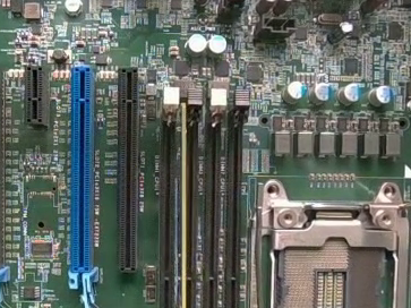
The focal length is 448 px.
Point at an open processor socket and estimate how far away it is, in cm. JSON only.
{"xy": [327, 282], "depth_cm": 21.1}
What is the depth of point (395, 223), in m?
0.21
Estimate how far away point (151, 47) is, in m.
0.21
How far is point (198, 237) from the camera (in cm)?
20.8
